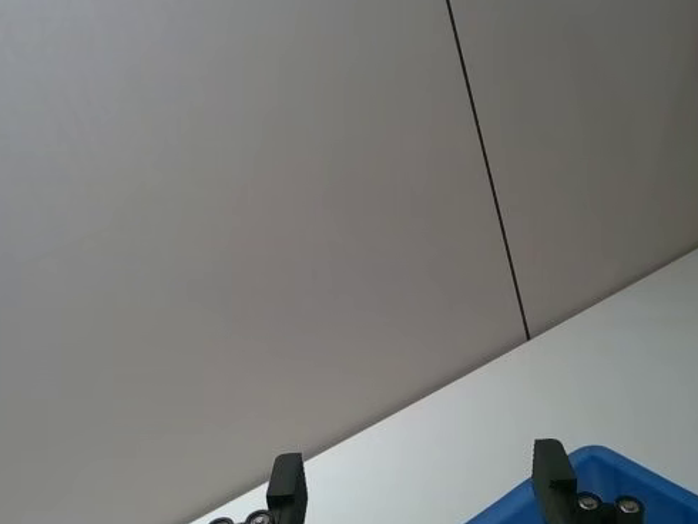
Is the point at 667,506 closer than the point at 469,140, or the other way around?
the point at 667,506

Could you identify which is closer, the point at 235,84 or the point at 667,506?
the point at 667,506

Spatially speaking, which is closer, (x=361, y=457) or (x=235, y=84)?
(x=235, y=84)

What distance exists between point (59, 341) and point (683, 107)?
0.73 m

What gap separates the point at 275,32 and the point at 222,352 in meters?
0.28

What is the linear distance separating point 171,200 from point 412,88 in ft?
0.82

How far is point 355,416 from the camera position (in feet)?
1.85

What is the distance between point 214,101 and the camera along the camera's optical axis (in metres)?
0.48

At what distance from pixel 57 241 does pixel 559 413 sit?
0.45 metres

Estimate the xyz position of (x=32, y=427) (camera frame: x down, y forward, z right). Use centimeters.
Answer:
(12.9, 44.6, -24.5)

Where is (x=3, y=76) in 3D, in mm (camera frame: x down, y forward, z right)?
(-135, 426, -250)

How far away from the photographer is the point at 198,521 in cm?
50.5

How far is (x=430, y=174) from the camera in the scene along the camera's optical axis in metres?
0.57

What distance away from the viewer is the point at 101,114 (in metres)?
0.45

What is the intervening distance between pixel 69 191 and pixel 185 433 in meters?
0.22

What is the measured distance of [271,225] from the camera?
511 millimetres

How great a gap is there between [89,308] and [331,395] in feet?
0.76

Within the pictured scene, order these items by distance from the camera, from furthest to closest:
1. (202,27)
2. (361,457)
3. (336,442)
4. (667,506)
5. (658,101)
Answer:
(658,101) > (336,442) > (361,457) > (202,27) > (667,506)

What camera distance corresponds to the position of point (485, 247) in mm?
601

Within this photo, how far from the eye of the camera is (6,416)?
1.438 ft

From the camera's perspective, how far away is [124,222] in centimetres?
46.6

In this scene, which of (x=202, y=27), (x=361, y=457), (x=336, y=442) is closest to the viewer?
(x=202, y=27)

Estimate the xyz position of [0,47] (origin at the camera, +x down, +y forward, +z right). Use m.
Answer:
(-0.154, 0.424, -0.250)
